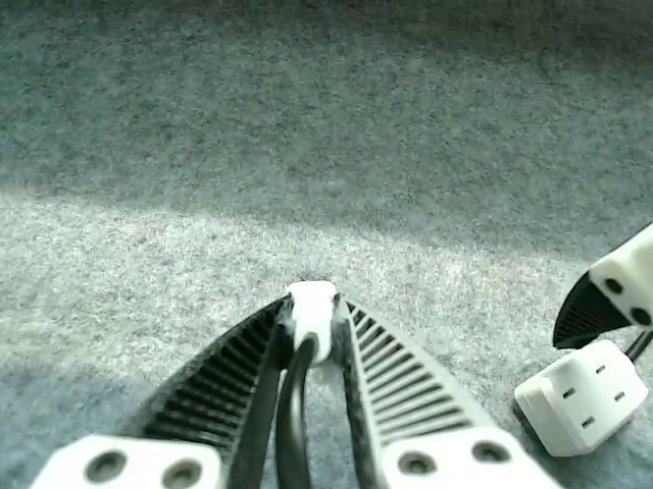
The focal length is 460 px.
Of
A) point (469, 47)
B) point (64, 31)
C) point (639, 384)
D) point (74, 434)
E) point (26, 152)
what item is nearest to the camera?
point (74, 434)

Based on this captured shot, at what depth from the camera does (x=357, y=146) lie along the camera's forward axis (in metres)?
0.248

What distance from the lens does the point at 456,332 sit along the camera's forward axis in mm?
208

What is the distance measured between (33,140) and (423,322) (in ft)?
0.677

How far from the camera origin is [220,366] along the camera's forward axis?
102mm

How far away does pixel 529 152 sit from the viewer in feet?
0.861

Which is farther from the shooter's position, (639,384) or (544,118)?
(544,118)

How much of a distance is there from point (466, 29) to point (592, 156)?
115mm

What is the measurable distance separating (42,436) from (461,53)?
0.974 feet

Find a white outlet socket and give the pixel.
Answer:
(581, 398)

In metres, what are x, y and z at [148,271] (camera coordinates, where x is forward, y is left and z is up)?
(0.202, 0.078, -0.011)

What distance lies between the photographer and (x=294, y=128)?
0.248 meters

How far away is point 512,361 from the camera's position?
205mm

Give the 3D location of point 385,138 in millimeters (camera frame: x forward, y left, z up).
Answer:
(253, -32, 59)

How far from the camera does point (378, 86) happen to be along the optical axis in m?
0.271

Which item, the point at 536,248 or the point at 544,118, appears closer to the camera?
the point at 536,248

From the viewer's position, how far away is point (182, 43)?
0.266m

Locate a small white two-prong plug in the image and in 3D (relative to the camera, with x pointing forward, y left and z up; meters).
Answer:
(311,306), at (0.133, 0.004, -0.017)

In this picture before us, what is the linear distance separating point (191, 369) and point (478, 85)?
0.828 feet
